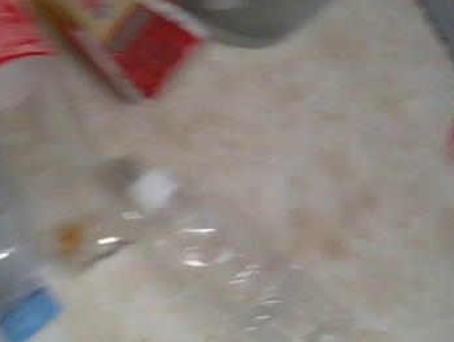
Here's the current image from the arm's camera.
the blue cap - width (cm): 1.6
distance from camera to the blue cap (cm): 25.0
